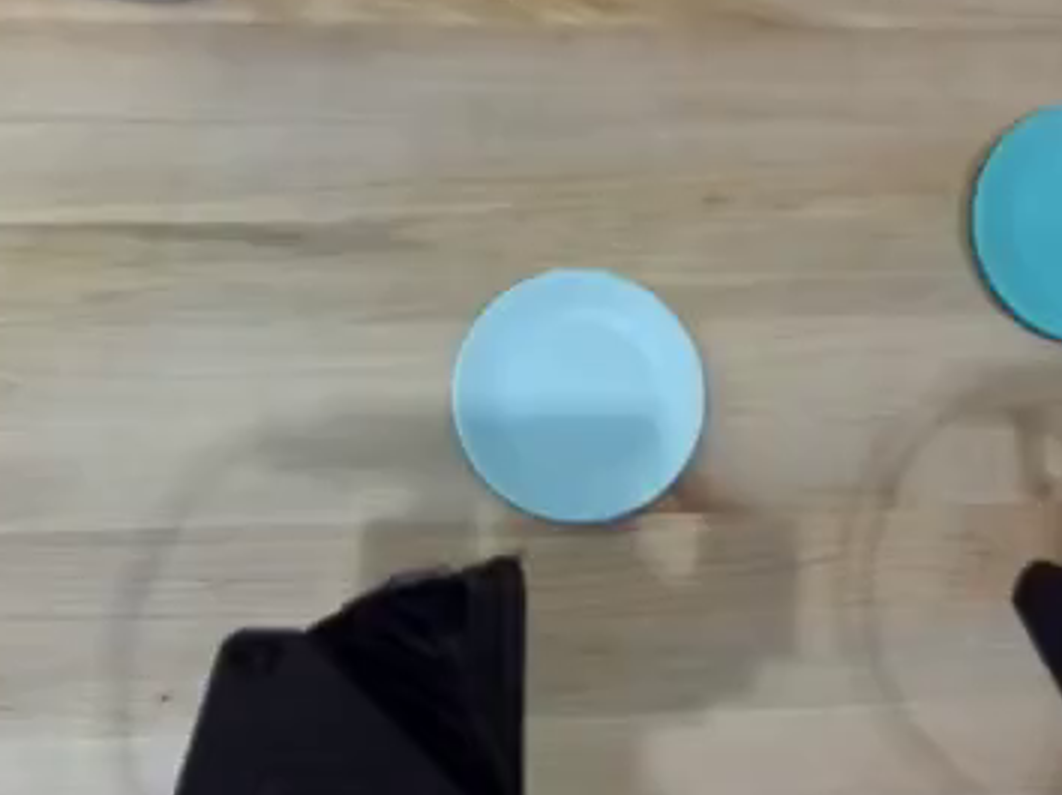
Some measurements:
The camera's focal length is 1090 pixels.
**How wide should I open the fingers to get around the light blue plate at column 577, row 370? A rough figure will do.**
113 mm

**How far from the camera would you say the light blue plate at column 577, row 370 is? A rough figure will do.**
497 mm

